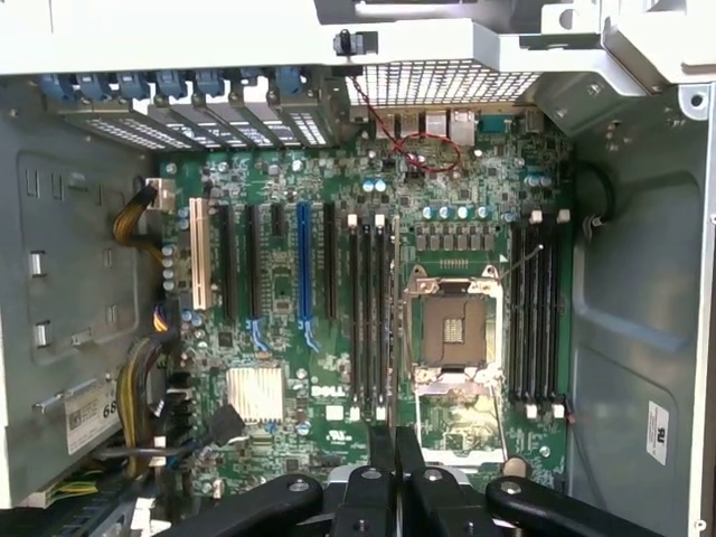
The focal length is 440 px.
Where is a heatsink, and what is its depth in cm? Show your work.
Location: (254, 388)
Opposite edges: (227, 394), (283, 394)
Apparent span = 283 − 227 = 56 px
Physical span ≈ 4.5 cm
Depth = focal length × physical span / apparent span = 440 × 4.5 / 56 = 35.4 cm
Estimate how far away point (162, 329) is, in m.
0.321
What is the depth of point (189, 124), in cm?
27.3
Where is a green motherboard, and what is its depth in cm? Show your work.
Location: (356, 299)
Opposite edges: (180, 312), (568, 299)
Apparent span = √((568 − 180)² + (312 − 299)²) = 388 px
Physical span ≈ 30.6 cm
Depth = focal length × physical span / apparent span = 440 × 30.6 / 388 = 34.7 cm
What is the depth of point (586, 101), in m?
0.232
